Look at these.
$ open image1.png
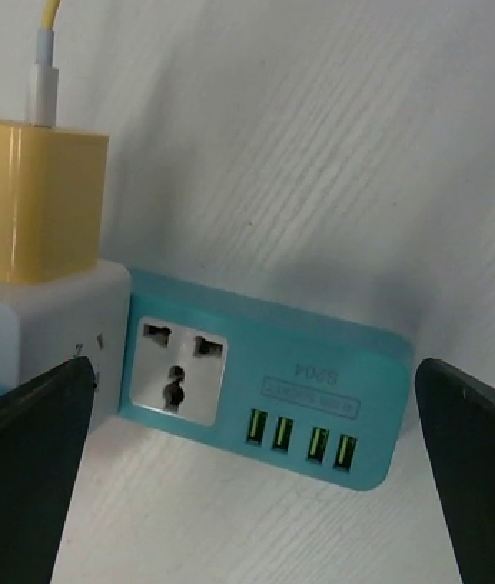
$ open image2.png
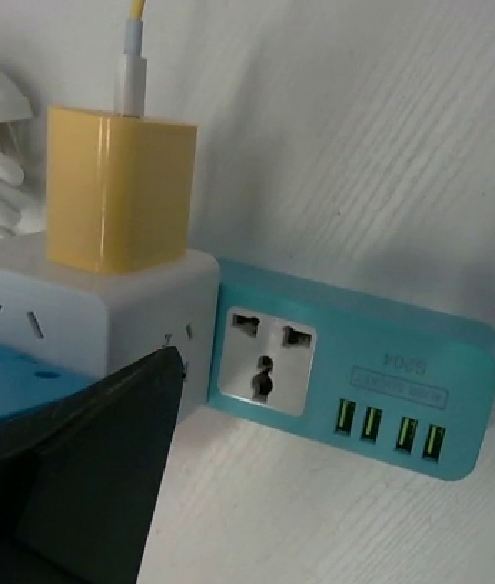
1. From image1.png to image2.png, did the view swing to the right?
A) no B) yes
A
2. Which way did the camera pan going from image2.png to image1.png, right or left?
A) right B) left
A
